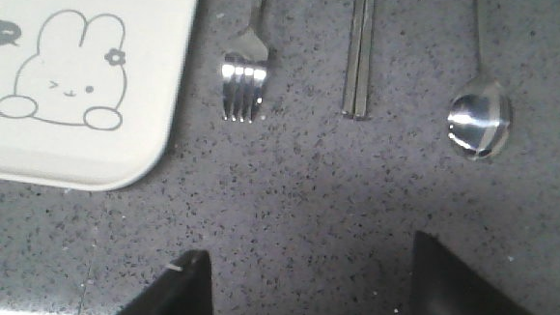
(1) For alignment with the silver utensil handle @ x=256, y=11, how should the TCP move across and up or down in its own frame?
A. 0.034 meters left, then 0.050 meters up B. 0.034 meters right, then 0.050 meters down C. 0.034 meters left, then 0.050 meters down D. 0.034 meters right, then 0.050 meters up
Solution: A.
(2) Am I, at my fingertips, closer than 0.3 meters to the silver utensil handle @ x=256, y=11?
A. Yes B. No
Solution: A.
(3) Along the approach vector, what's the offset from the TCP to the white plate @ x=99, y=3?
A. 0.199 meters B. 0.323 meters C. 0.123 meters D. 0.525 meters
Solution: A.
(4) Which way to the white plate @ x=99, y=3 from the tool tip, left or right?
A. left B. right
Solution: A.
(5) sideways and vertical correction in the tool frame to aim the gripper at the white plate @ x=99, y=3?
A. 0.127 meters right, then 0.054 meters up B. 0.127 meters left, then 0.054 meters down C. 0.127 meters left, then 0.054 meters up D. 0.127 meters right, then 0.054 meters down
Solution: C.
